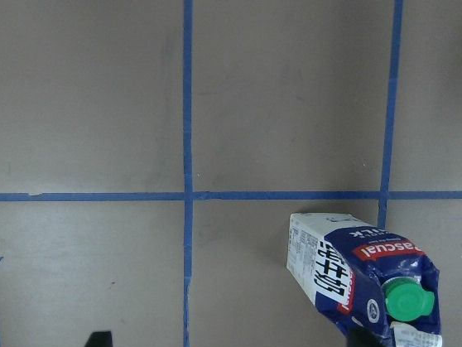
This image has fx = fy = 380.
How about the green cap, does it exceed 22 mm across? Return a boolean.

True

What is the distance between the camera and the green cap, in millimeters? A rough figure will do.

About 286 mm from the camera.

